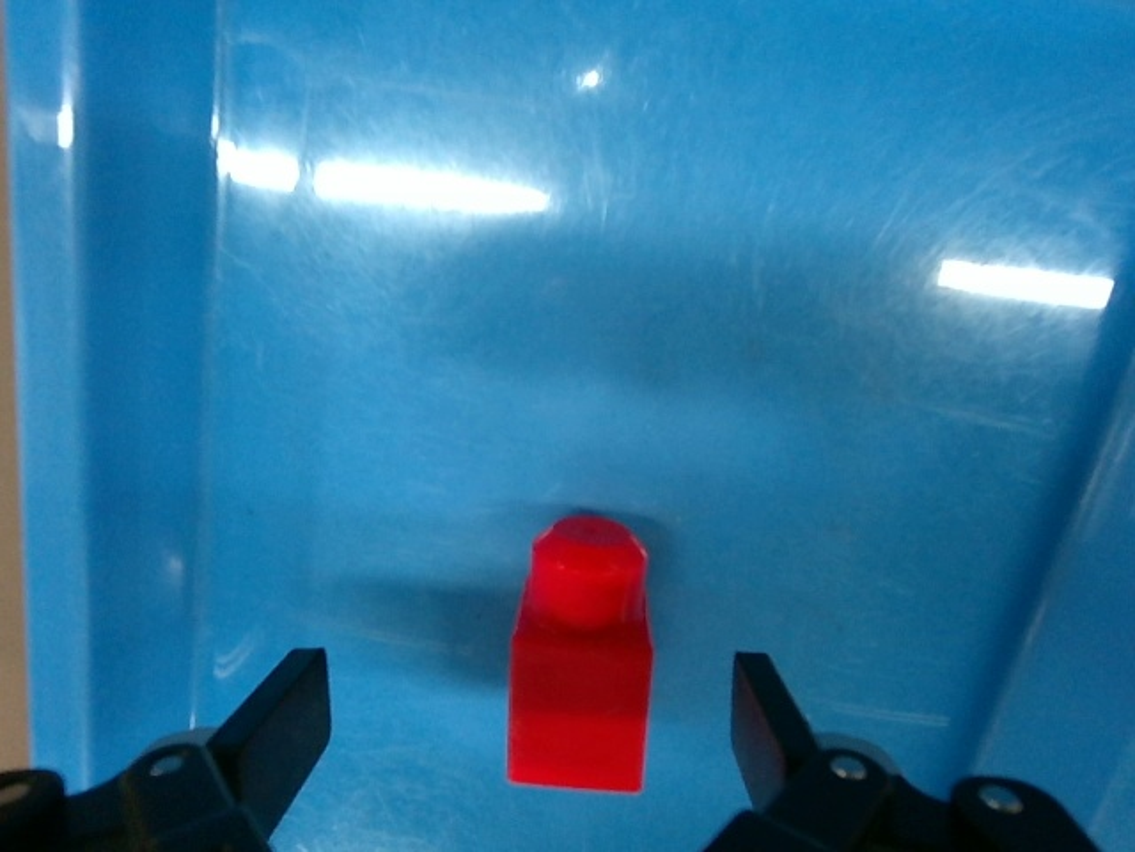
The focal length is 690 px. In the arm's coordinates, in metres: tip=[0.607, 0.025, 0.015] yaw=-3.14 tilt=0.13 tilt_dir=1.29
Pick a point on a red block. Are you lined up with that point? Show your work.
Red block: pixel (580, 639)
Where the gripper would land: (529, 693)
Gap right in the image ~ 0.013 m
Gap up in the image ~ 0.017 m
Image right, in the arm's axes = (cos(yaw), sin(yaw)) = (cos(-3.14), sin(-3.14)) = (-1.000, -0.002)
Image up, in the arm's axes = (-sin(yaw), cos(yaw)) = (0.002, -1.000)
Move = gap right * image right + gap up * image up = 0.013 * (-1.000, -0.002) + 0.017 * (0.002, -1.000) = (-0.013, -0.017) m
Goal = tip + move = (0.607, 0.025) + (-0.013, -0.017) = (0.594, 0.008) m
Distance to move = sqrt((-0.013)**2 + (-0.017)**2) = 0.021 m
Lined up (within 0.02 m)? 0.021 >= 0.02, so no
